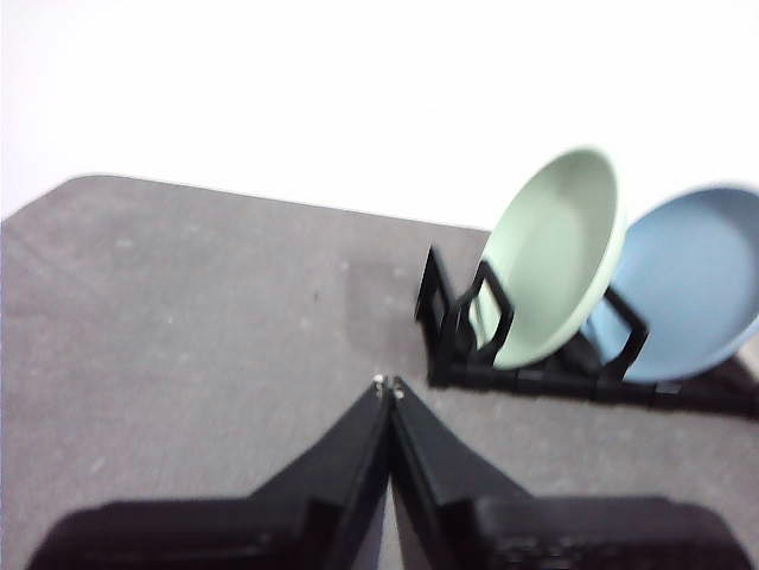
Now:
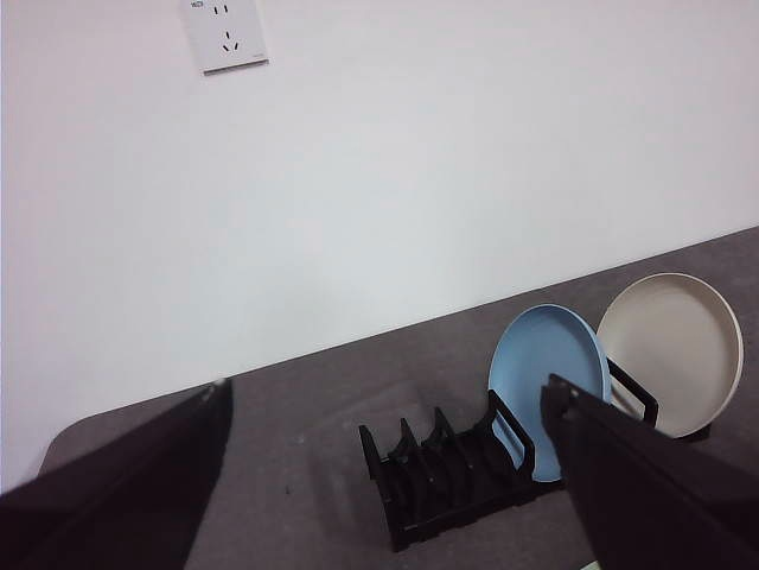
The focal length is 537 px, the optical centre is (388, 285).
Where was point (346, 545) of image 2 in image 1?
[373, 361]
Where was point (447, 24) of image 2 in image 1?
out of view
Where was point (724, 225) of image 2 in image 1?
out of view
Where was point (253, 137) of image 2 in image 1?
out of view
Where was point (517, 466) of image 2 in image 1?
[606, 358]
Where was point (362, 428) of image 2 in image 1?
[433, 251]
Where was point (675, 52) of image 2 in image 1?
out of view
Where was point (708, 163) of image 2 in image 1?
out of view
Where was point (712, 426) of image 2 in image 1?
out of view
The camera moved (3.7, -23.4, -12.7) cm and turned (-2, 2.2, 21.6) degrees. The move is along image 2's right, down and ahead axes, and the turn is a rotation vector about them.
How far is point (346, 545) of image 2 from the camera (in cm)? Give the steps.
Same point in image 1: (373, 361)
Lens distortion: small
Without the rotation = (373, 361) rotated by (2, -2.2, -21.6) degrees = (378, 346)
Disparity in y = 346 − 545 = -199 px
Pixels from centre = 346 − 285 = 61 px
Depth = (focal length × move down − pixels from centre × move ahead) ÷ disparity = (537 × (-23.4) − 61 × (-12.7)) ÷ (-199) = (-12565.8 − (-774.7)) ÷ (-199) = -11791.1 ÷ (-199) = 59.3 cm
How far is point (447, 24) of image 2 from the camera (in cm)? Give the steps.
Same point in image 1: out of view, so can't triangulate
Depth by eye ≈ 77.2 cm
